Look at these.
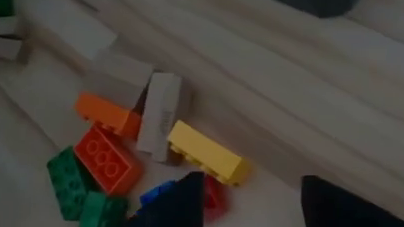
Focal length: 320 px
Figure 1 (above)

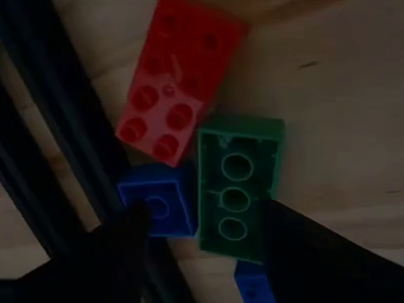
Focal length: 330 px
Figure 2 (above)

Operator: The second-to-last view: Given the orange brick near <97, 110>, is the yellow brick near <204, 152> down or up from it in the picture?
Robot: down
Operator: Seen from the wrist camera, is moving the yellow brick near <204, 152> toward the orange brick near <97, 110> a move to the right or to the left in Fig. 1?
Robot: left
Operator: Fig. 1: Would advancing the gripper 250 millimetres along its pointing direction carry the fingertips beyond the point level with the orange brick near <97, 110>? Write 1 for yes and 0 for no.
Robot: 1
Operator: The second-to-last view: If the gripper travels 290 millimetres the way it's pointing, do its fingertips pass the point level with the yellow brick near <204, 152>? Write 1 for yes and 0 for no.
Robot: 1
